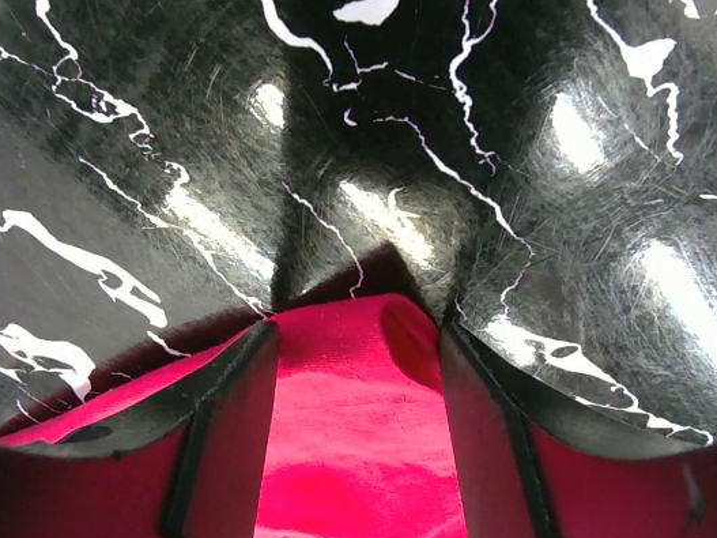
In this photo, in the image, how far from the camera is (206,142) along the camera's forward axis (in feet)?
0.39

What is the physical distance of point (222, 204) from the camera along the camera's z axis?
0.426ft

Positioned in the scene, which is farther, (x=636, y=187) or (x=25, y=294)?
(x=25, y=294)

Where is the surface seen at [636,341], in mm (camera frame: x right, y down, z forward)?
(76, 20, 144)

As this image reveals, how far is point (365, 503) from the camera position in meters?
0.20

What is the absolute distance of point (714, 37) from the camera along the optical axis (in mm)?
92

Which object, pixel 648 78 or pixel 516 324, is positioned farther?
pixel 516 324

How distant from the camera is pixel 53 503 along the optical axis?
4.9 centimetres

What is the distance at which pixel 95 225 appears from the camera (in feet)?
0.46

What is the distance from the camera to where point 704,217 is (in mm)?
116

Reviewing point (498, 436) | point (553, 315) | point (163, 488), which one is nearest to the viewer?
point (163, 488)

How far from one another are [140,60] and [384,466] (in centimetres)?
14.8

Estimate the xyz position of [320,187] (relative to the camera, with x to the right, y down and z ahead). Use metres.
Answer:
(-0.009, -0.019, 0.123)

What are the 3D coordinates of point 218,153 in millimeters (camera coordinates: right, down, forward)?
(-32, -26, 120)

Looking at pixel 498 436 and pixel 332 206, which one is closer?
pixel 498 436

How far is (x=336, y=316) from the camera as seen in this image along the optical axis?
0.14m

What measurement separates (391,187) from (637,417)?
113 mm

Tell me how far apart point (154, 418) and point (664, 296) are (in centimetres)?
12.1

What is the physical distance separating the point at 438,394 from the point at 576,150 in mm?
75

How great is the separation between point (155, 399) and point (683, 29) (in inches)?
4.44

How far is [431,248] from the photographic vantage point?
131mm

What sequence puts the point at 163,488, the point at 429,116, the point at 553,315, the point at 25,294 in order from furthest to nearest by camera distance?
1. the point at 25,294
2. the point at 553,315
3. the point at 429,116
4. the point at 163,488

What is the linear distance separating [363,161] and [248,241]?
0.04 metres
